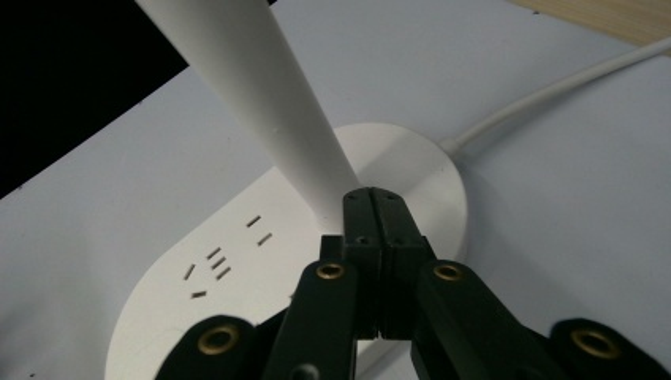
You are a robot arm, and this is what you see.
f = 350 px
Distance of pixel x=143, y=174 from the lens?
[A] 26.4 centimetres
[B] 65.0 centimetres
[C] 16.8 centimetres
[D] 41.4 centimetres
A
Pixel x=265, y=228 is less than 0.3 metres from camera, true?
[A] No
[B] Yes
B
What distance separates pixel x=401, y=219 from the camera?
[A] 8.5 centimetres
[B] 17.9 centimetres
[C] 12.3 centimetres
A
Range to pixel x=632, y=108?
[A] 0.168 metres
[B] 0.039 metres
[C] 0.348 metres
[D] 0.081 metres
A
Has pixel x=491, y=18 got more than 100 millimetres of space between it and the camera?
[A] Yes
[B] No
A
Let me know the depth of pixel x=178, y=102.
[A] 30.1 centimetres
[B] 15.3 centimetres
A
